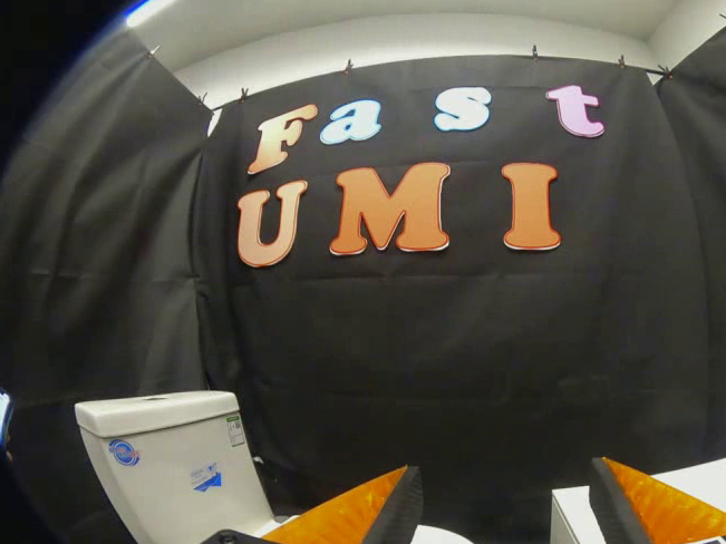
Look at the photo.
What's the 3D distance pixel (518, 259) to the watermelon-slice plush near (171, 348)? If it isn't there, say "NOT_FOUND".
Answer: NOT_FOUND
Can you tell how far pixel (720, 285) is from the camera?
Answer: 704 mm
camera to the black cloth wall near (472, 376) distance pls
If it isn't there, say "NOT_FOUND".
Answer: 1034 mm
